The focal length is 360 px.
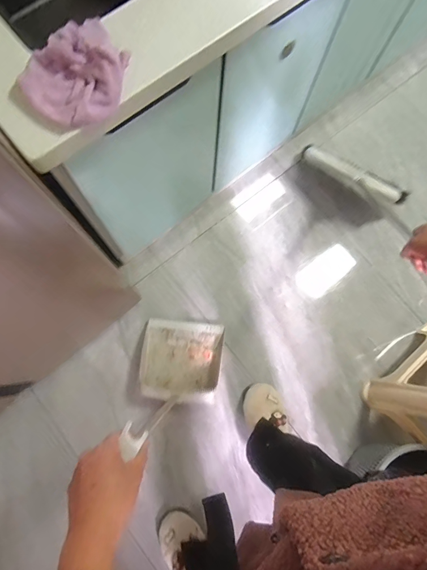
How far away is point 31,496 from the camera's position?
1.199 meters

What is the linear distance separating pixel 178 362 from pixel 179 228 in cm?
50.0

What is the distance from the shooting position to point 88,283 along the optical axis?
131.4cm

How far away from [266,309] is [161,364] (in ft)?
1.386

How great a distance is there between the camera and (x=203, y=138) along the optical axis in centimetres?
128.7

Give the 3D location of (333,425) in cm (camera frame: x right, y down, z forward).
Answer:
(41.5, 48.5, 126.1)

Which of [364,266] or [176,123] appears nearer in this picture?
[176,123]

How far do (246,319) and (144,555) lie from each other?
0.838 metres

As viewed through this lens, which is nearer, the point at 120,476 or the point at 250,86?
the point at 120,476

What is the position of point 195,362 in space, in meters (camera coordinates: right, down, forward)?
(-0.064, 0.267, 1.260)

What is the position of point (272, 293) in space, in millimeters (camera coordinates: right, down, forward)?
(217, 33, 1348)

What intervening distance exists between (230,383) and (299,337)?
0.299 meters

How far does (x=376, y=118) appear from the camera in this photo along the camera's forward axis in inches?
61.30

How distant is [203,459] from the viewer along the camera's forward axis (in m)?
1.245

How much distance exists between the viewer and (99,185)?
1.237 metres

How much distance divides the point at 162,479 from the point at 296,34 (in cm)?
145.6

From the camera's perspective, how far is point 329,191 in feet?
4.628

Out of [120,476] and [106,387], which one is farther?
[106,387]

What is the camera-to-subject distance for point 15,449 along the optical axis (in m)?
1.225

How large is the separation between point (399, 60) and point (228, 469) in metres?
1.743

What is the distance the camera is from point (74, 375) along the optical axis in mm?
1278
